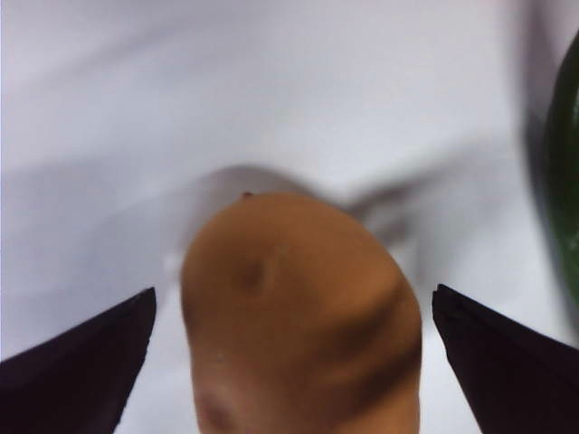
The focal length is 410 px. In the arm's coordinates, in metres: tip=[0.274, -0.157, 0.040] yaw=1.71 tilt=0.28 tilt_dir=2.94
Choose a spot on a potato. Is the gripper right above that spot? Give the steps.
Potato: at (302, 314)
Where the gripper would land: (296, 300)
Error right in the picture ~ -0.003 m
Error up in the picture ~ 0.010 m (measured in the arm's xy plane; from this camera angle, the point appears below the landing spot)
Picture right, in the arm's axes = (cos(yaw), sin(yaw)) = (cos(1.71), sin(1.71)) = (-0.139, 0.990)
Picture up, in the arm's axes = (-sin(yaw), cos(yaw)) = (-0.990, -0.139)
Move = error right * picture right + error up * picture up = -0.003 * (-0.139, 0.990) + 0.010 * (-0.990, -0.139) = (-0.009, -0.004) m
Target = tip + move = (0.274, -0.157) + (-0.009, -0.004) = (0.265, -0.161) m
Length of the move = sqrt((-0.009)**2 + (-0.004)**2) = 0.010 m
Lined up (within 0.02 m)? 0.010 < 0.02, so yes
